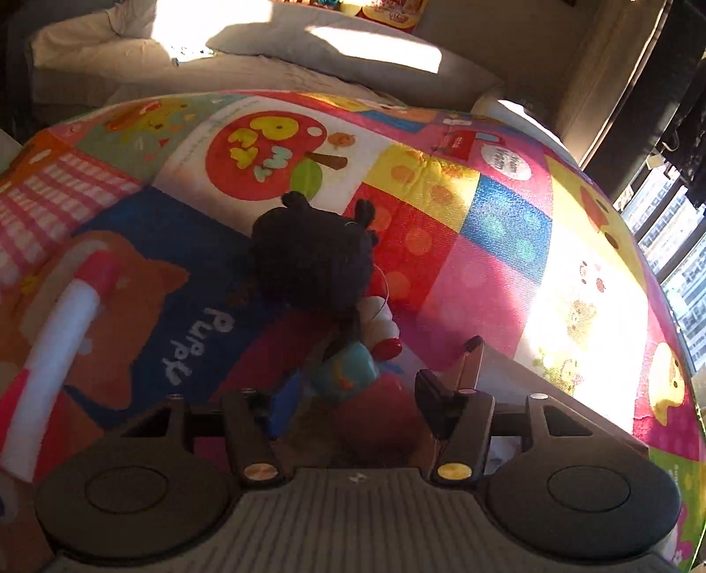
Width of the black plush at column 312, row 257 please. Tell me briefly.
=> Maybe 8.5 centimetres.
How much distance separates the camera from the black plush at column 312, row 257? Tell me briefly.
=> About 20.4 centimetres.
